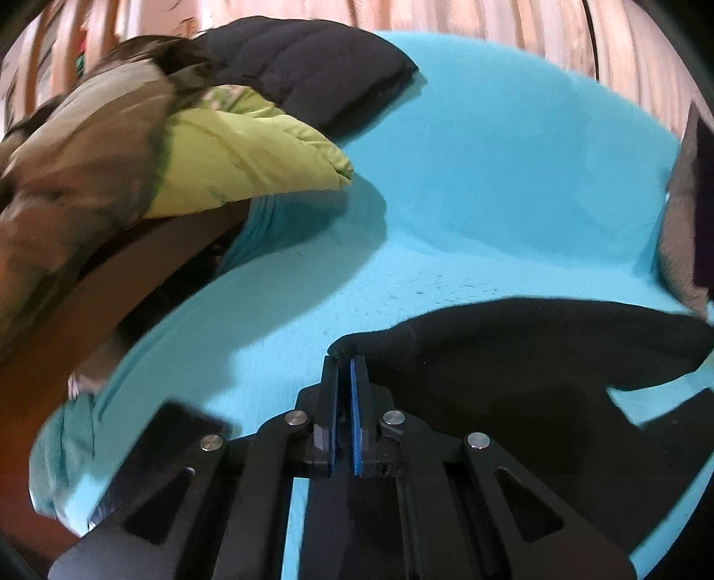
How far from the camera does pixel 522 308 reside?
7.45 inches

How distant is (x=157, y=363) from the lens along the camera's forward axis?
24.8 cm

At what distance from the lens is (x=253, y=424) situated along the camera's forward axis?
0.646 ft

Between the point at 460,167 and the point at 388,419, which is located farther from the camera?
the point at 460,167

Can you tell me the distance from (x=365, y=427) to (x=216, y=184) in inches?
13.77

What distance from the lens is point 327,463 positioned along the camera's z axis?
0.197 ft

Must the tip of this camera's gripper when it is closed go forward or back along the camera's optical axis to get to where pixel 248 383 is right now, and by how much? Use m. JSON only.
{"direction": "forward", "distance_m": 0.105}

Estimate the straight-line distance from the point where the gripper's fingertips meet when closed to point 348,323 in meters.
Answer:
0.185

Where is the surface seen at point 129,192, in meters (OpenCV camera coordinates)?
(-0.224, -0.103, 0.206)

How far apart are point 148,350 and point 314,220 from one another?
0.419m

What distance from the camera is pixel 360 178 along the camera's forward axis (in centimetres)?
52.5

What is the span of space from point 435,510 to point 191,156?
36.4 centimetres

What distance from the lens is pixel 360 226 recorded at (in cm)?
56.0

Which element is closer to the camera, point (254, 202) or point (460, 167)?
point (460, 167)

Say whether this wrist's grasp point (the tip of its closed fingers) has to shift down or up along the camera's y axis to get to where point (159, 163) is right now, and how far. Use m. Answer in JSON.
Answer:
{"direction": "up", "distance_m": 0.178}

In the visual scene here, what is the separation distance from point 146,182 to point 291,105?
0.346m

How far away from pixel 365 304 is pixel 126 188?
12.31 inches

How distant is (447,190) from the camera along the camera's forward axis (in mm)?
494

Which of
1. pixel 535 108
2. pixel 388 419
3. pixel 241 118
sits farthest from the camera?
pixel 535 108

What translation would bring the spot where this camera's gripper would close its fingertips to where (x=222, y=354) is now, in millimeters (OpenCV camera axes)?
(-130, 33, 137)

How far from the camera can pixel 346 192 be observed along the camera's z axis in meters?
0.541

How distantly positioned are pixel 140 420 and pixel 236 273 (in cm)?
29.3

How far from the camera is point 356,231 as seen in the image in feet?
1.836

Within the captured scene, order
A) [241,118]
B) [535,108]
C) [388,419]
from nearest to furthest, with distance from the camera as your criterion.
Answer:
1. [388,419]
2. [241,118]
3. [535,108]

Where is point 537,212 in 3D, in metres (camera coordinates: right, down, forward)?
(0.412, -0.170, 0.459)

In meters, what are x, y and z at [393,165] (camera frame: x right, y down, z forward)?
(0.097, -0.252, 0.501)
